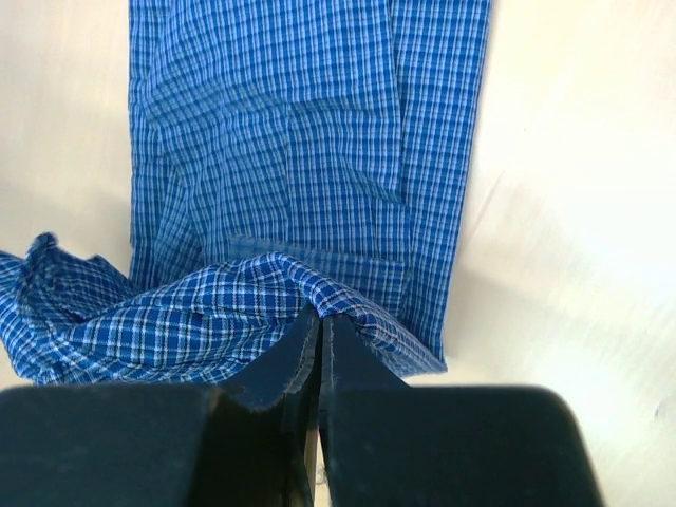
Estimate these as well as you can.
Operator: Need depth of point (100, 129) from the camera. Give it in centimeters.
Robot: 32.7 centimeters
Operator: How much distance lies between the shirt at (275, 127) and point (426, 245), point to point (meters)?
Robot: 0.125 meters
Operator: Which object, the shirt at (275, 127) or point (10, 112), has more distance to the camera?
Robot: Point (10, 112)
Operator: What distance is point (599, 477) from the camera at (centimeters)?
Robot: 25.0 centimeters
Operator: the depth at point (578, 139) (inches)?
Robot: 8.8 inches
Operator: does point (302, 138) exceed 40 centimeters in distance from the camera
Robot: No
